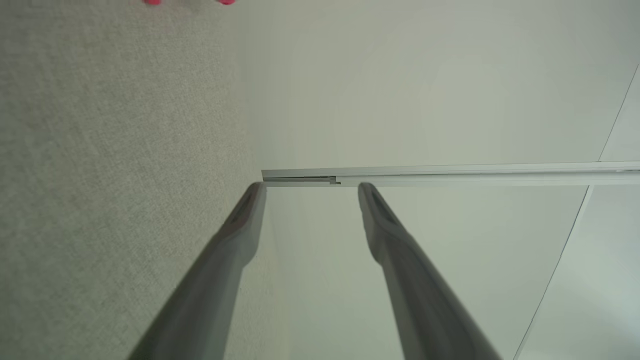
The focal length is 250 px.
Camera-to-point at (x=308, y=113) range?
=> Roughly 22.9 in.
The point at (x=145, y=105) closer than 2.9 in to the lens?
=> nope
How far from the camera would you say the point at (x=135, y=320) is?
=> It's 6.3 in away.
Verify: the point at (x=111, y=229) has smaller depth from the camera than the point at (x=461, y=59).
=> yep
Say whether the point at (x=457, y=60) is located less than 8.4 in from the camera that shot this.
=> nope
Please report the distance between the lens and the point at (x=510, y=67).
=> Estimated at 19.3 in.
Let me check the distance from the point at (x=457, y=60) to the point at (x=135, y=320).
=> I get 24.5 in.
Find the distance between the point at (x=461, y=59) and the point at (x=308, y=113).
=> 13.4 in or so.
